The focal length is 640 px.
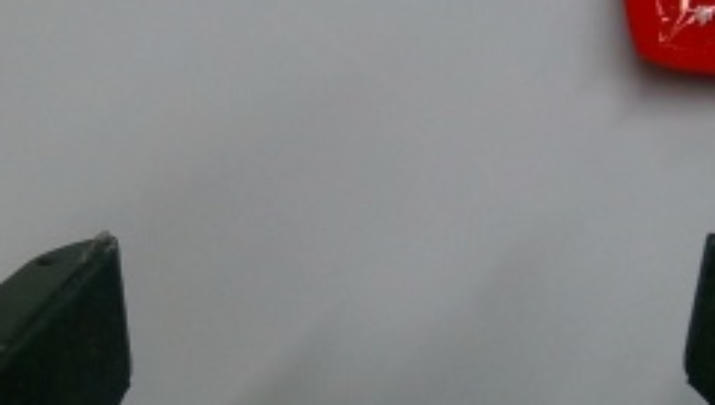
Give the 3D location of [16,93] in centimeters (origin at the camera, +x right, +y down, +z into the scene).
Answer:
(-10.0, -3.2, 18.5)

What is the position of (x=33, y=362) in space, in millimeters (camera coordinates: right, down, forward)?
(-36, 18, 69)

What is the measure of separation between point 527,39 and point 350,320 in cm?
9.4

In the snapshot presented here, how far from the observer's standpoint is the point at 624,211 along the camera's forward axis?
149 millimetres

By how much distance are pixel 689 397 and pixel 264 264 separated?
3.66 inches

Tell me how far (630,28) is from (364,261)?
3.58 inches

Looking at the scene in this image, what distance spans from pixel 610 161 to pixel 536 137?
18 millimetres

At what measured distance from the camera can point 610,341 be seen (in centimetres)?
13.3

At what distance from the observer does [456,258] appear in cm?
14.6

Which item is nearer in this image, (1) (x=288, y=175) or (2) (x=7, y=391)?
(2) (x=7, y=391)

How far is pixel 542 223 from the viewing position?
149mm

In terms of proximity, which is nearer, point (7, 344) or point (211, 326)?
point (7, 344)

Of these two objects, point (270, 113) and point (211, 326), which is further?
point (270, 113)

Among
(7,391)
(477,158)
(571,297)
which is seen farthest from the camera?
(477,158)

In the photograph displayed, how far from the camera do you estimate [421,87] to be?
0.570ft

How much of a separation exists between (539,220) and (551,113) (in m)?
0.032

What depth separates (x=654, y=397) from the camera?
0.127 m

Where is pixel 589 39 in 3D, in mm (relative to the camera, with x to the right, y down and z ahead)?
(63, -44, 178)

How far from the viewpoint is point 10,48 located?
196mm

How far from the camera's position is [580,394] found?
128 mm

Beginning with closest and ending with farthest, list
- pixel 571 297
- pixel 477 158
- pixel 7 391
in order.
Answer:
pixel 7 391
pixel 571 297
pixel 477 158

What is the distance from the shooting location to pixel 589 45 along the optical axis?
177 mm

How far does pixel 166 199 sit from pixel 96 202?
0.019 metres
